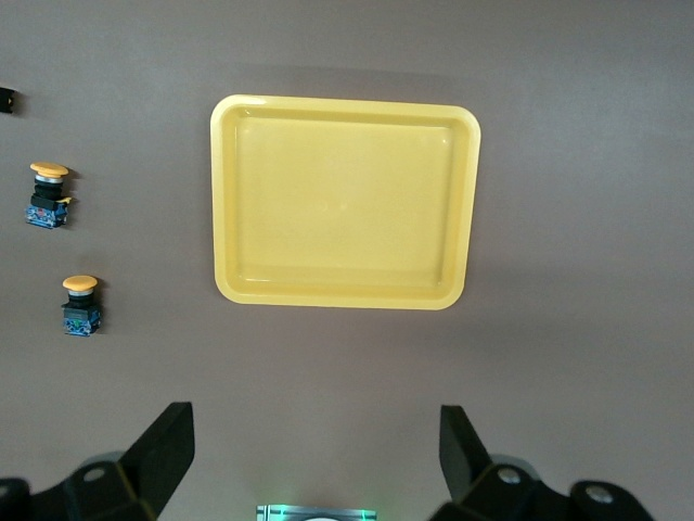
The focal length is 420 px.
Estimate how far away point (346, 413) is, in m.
0.64
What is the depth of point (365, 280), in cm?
58.9
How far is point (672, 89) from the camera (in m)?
0.54
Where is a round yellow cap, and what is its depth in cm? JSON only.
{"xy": [54, 170], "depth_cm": 51.6}
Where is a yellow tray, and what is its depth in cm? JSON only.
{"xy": [343, 198], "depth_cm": 56.1}
